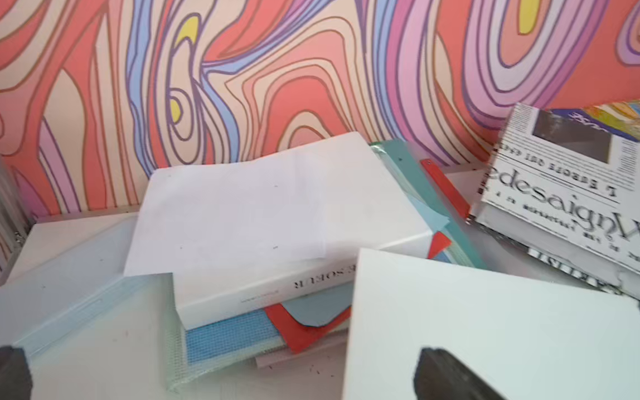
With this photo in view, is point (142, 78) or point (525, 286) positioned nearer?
point (525, 286)

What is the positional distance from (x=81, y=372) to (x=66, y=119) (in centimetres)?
29.2

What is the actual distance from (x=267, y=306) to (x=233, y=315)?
0.037 metres

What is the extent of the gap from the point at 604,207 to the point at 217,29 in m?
0.457

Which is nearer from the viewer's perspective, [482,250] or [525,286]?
[525,286]

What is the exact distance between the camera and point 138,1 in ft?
1.253

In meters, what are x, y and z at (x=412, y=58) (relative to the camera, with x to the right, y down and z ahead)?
(0.120, -0.182, 0.532)

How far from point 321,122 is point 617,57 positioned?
43.1 cm

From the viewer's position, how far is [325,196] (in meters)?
0.435

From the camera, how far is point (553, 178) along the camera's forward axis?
0.479 metres

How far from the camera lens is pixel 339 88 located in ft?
1.725

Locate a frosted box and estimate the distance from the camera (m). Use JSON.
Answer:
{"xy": [62, 288], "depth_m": 0.379}

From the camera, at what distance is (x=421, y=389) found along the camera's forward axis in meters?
0.109

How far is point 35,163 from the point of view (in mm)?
456

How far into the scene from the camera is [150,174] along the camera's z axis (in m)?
0.518

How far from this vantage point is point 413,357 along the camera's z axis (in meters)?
0.249

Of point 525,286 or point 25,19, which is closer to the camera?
point 525,286

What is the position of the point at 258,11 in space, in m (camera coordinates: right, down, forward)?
(-0.075, -0.215, 0.434)
